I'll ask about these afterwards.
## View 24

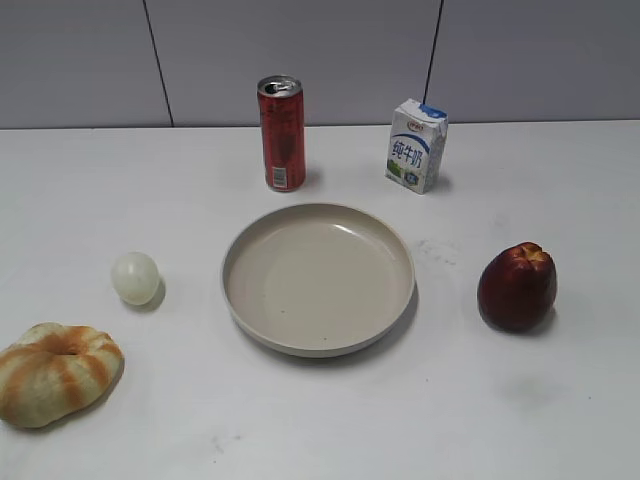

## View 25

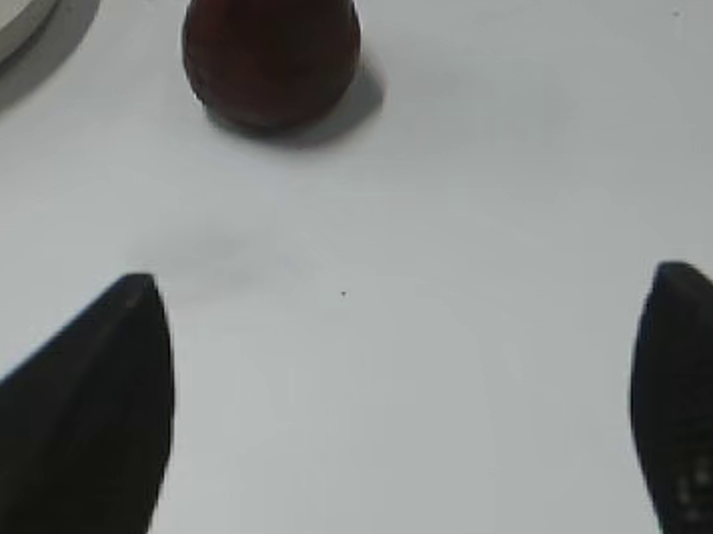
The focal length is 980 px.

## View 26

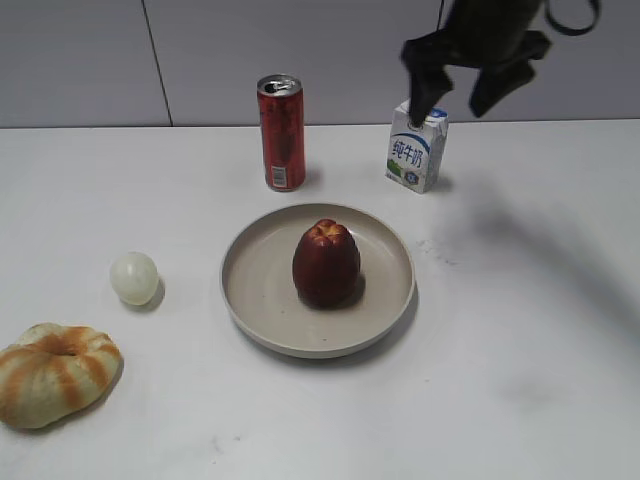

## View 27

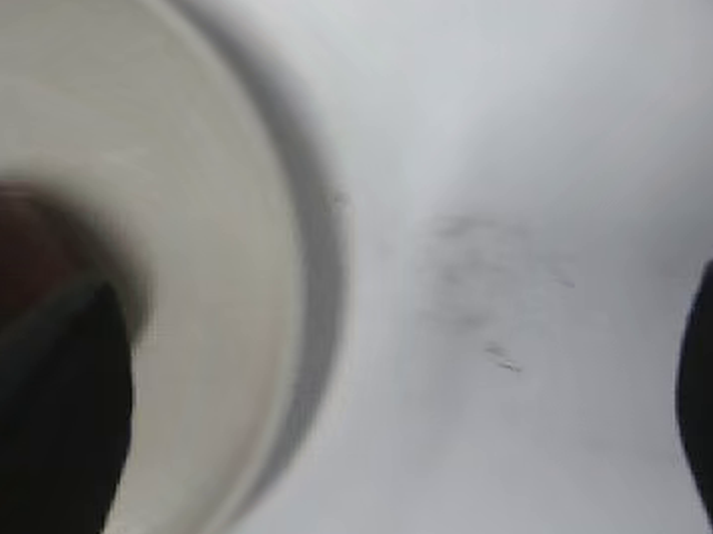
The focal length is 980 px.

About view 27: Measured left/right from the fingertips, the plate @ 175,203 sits 61 mm to the left.
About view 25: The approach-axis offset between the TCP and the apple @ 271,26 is 241 mm.
